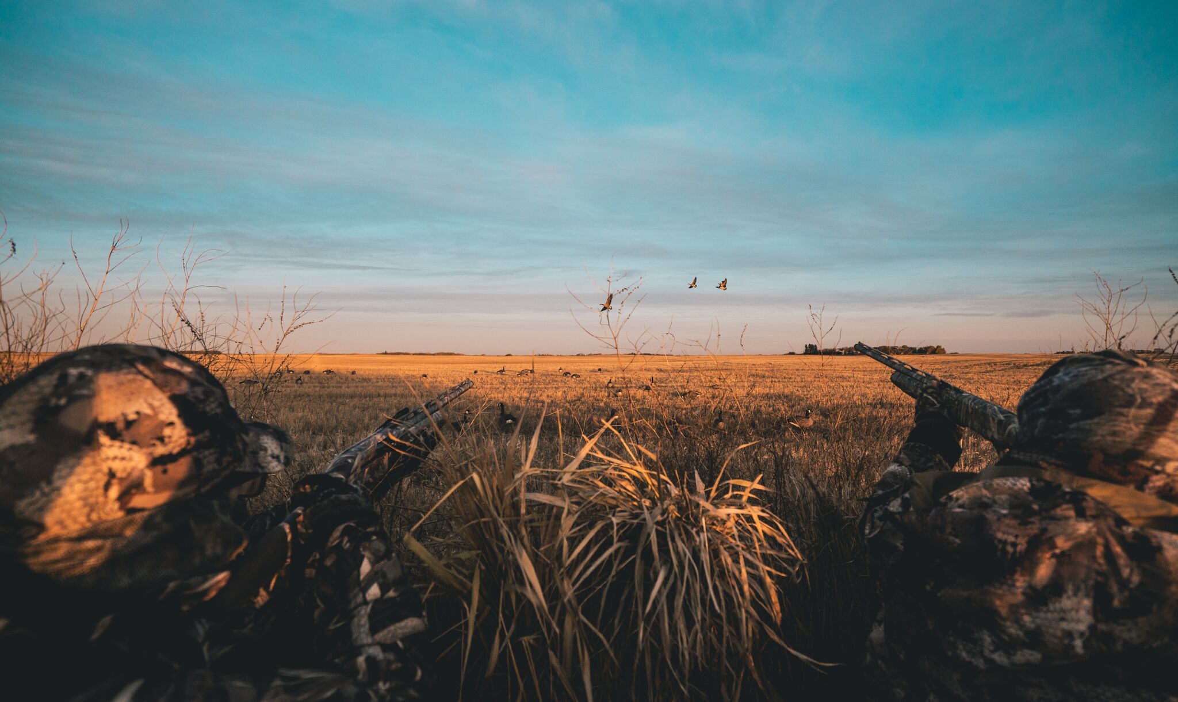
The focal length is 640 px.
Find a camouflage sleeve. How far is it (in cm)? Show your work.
Location: (899, 480)
Opposite edges: (868, 552), (945, 416)
Span in pixels = sqrt((945 - 868)**2 + (552 - 416)**2) = 156 px
Actual span ~ 31.7 cm
Depth = focal length * actual span / span in pixels = 640 * 31.7 / 156 = 130.1 cm
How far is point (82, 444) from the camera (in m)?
0.767
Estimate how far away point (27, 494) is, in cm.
74.0
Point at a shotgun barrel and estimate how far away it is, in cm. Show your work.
Location: (952, 399)
Opposite edges: (855, 344), (1014, 436)
Span in pixels = sqrt((1014 - 855)**2 + (436 - 344)**2) = 184 px
Actual span ~ 47.8 cm
Depth = focal length * actual span / span in pixels = 640 * 47.8 / 184 = 166.3 cm
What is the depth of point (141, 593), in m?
0.797
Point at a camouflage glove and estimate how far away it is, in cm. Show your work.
Location: (936, 428)
Opposite edges: (922, 391), (951, 468)
Span in pixels = sqrt((951 - 922)**2 + (468 - 391)**2) = 82 px
Actual span ~ 19.5 cm
Depth = focal length * actual span / span in pixels = 640 * 19.5 / 82 = 152.2 cm
